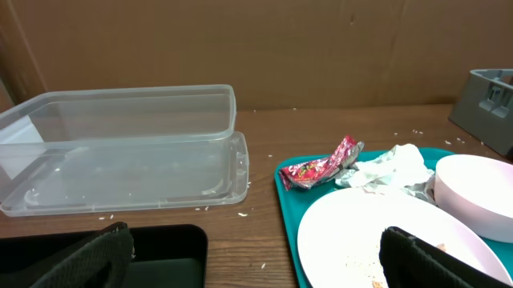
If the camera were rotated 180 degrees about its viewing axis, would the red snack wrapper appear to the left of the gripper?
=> yes
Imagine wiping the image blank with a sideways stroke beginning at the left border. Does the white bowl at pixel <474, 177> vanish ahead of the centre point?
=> no
